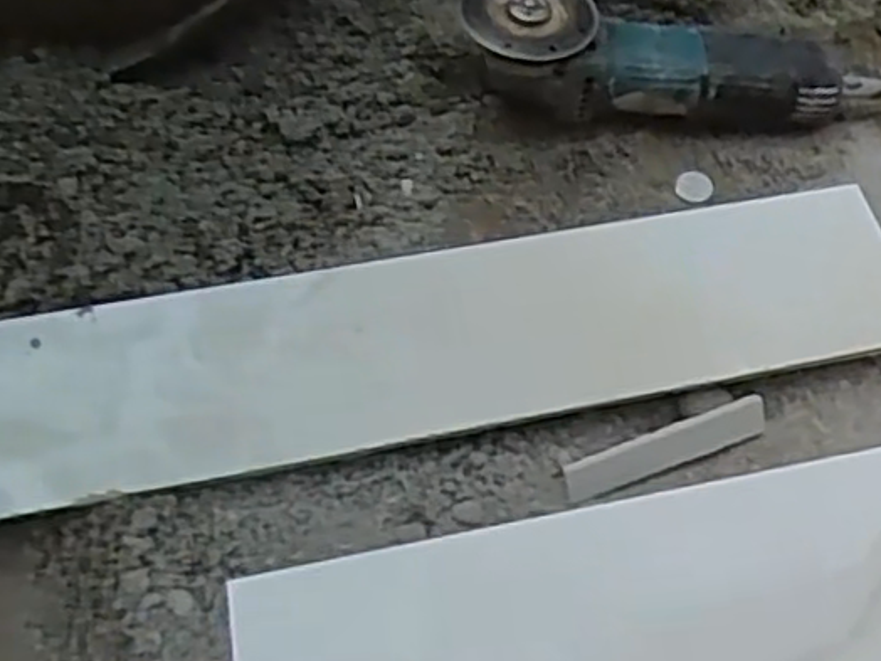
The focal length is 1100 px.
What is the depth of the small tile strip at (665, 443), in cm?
62.7
